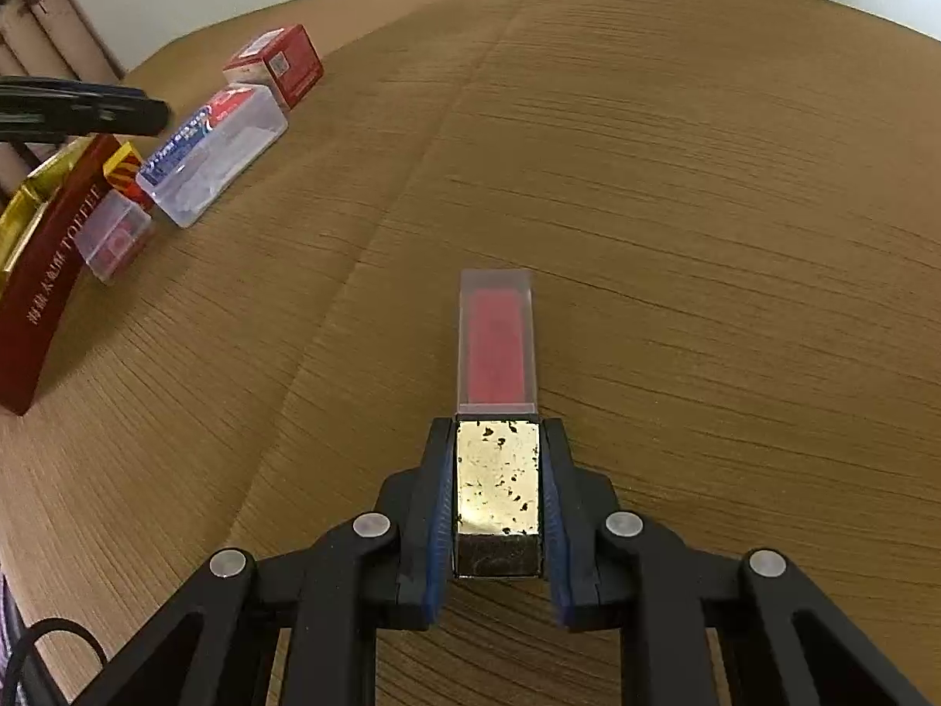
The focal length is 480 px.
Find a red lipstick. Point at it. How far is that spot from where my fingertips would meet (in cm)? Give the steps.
Where the fingertips would meet: pixel (502, 441), depth ≈ 12.9 cm
Red lipstick: pixel (496, 339), depth ≈ 11.8 cm
Ahead = object depth − fingertip depth = 11.8 − 12.9 = -1.1 cm
Right of the fingertips ≈ -0.2 cm
Down from the fingertips ≈ -2.9 cm
Distance = √(ahead² + right² + down²) = √((-1.1)² + (-0.2)² + (-2.9)²) = 3.1 cm
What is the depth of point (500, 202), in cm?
16.6
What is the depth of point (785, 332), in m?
0.119
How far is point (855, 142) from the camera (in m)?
0.148
